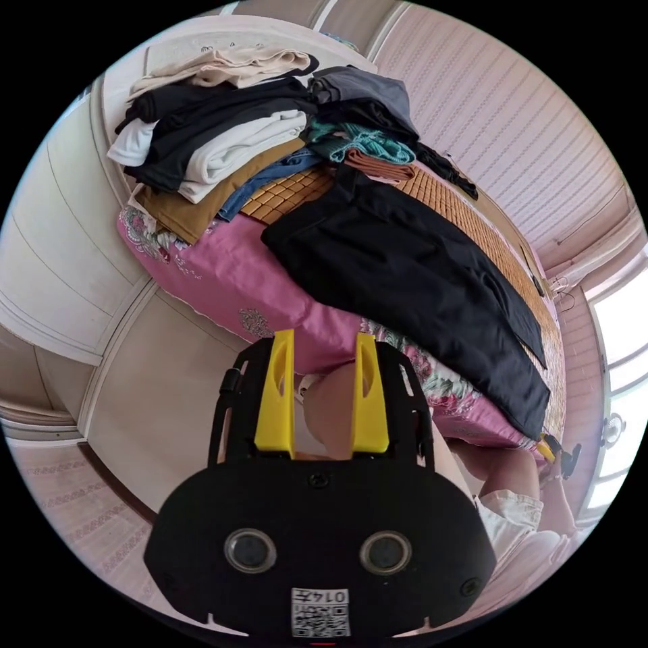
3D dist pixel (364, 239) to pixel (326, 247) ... 8 cm
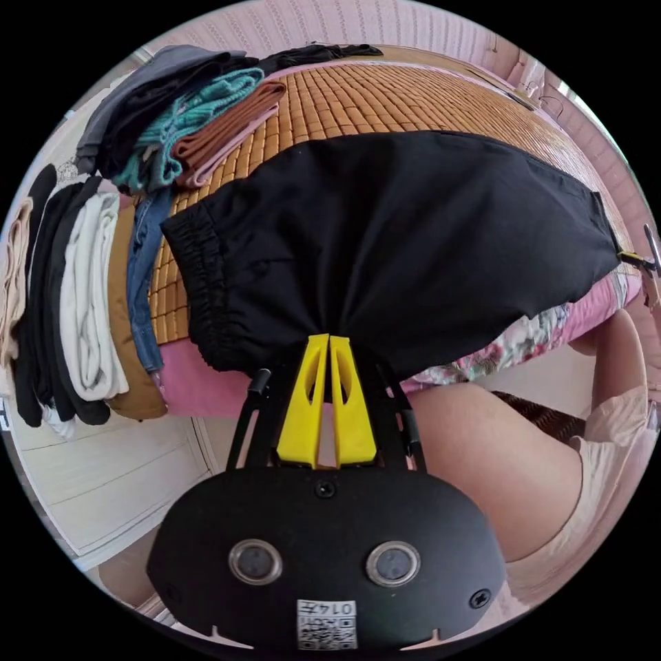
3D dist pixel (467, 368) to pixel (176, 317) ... 40 cm
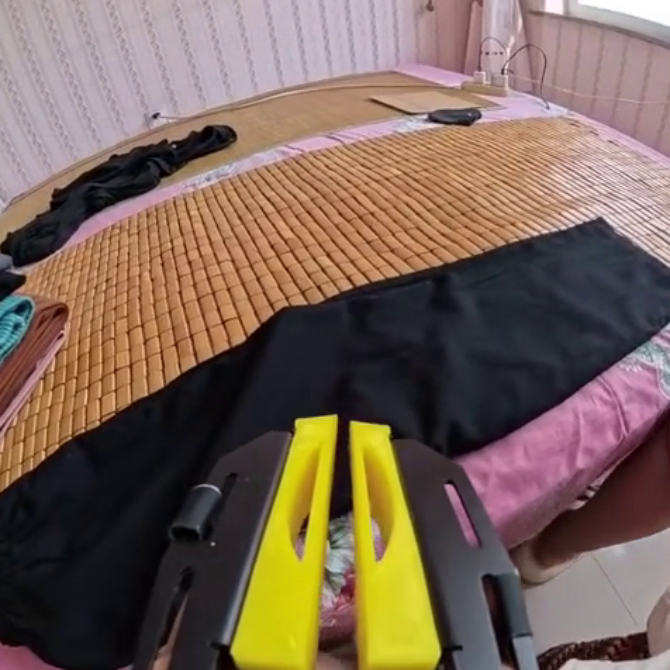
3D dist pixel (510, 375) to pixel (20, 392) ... 77 cm
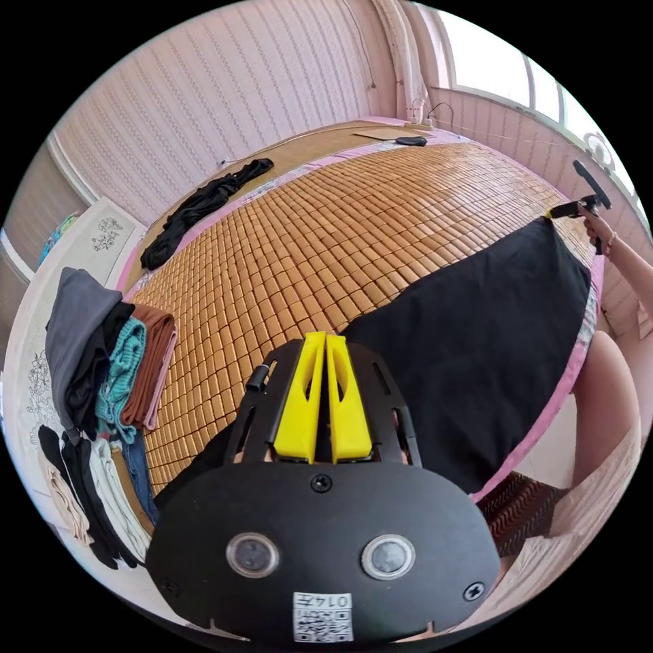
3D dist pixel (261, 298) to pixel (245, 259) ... 16 cm
